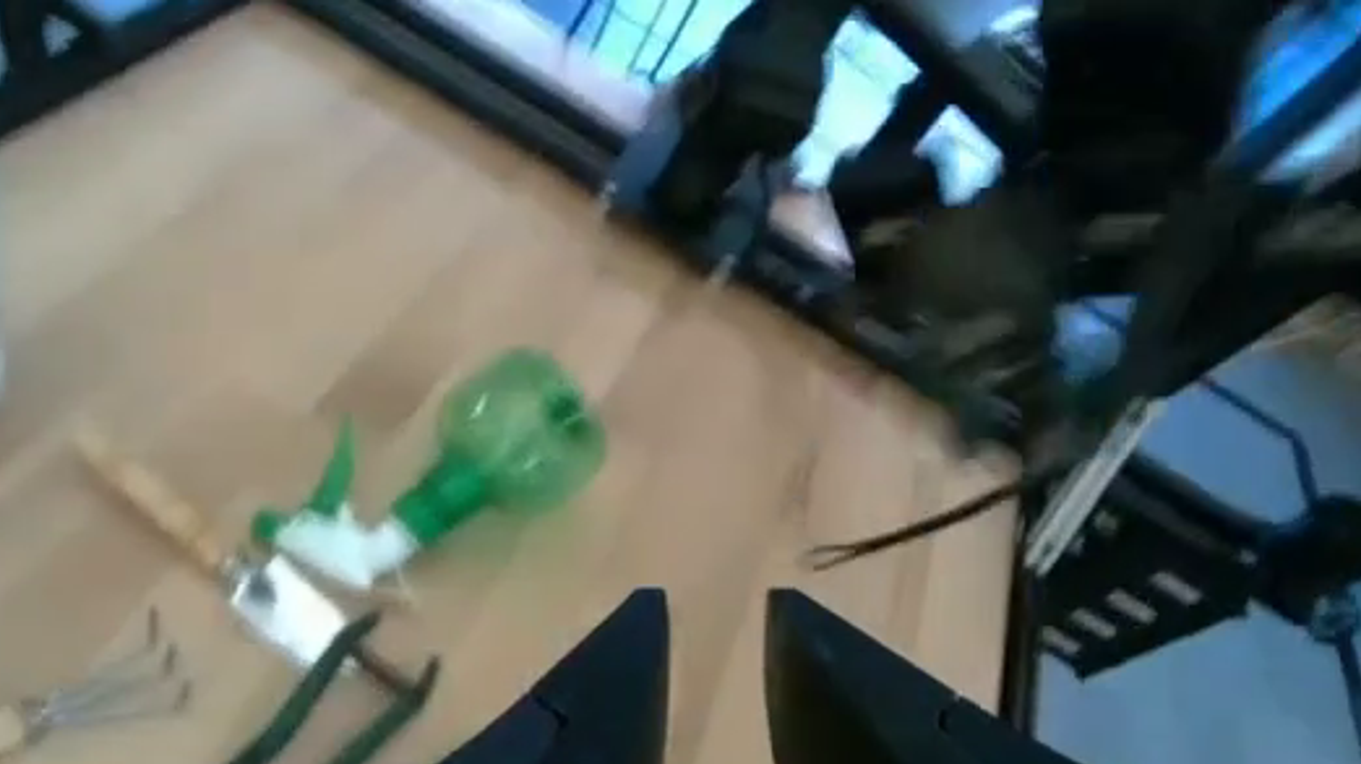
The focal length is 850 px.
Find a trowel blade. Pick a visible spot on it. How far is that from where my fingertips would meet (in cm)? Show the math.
Where the fingertips would meet: at (711, 625), depth ≈ 11.0 cm
Trowel blade: at (280, 603), depth ≈ 41.4 cm
Ahead = object depth − fingertip depth = 41.4 − 11.0 = 30.4 cm
Right of the fingertips ≈ -18.4 cm
Down from the fingertips ≈ 4.3 cm
Straight-line distance = √(ahead² + right² + down²) = √(30.4² + (-18.4)² + 4.3²) = 35.8 cm
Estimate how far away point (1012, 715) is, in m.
0.562
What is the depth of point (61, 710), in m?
0.356
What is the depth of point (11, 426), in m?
0.411
